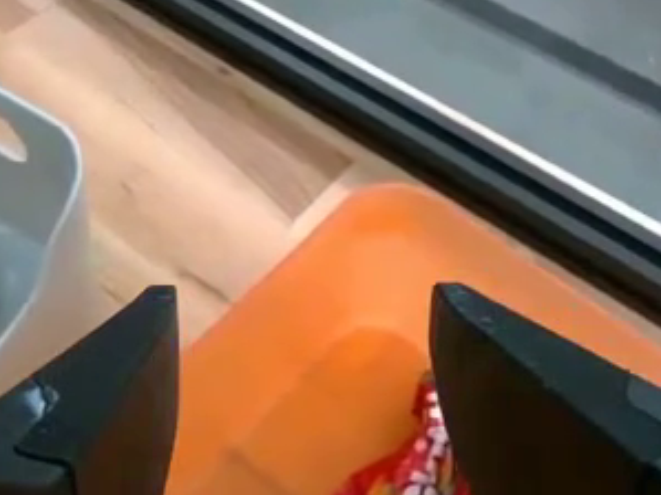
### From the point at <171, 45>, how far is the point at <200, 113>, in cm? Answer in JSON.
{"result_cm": 5}

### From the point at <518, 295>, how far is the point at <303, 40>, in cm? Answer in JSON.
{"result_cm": 16}

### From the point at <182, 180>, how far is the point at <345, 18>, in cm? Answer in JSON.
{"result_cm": 141}

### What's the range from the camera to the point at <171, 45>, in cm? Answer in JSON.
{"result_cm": 32}

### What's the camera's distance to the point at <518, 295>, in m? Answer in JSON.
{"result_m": 0.21}

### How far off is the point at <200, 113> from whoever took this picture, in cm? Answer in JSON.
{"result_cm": 30}

